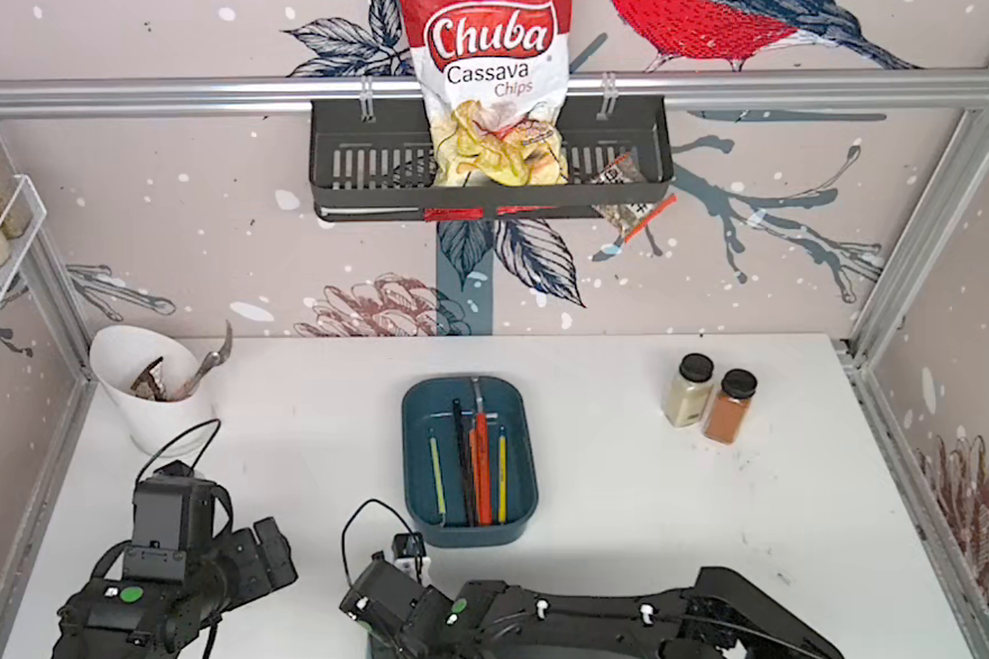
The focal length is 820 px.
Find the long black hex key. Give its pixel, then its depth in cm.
(456, 402), 113.0 cm
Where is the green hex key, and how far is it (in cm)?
(438, 465), 109.5 cm
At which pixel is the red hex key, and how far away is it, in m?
(483, 428), 1.114 m
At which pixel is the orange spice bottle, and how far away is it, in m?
(726, 422), 1.100 m
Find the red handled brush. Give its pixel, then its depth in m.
(605, 254), 1.185 m
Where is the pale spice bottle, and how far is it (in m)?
(688, 394), 1.088 m
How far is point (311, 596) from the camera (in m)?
0.770
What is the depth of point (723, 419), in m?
1.096
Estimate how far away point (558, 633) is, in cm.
60.5
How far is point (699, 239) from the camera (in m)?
1.159
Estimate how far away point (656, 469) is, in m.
1.105
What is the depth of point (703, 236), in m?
1.155
